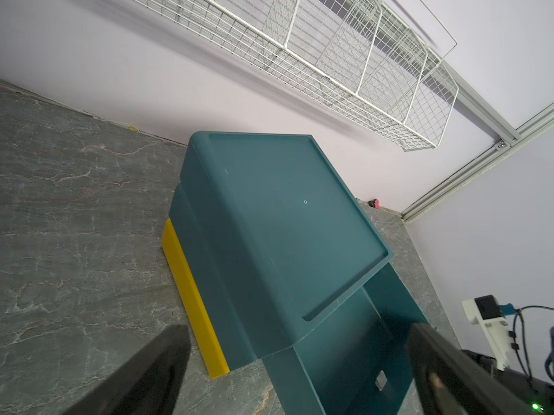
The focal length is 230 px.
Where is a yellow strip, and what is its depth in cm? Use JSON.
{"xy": [195, 310], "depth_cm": 30.3}
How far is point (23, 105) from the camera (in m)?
0.38
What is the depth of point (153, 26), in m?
0.37
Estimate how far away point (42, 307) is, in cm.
26.8
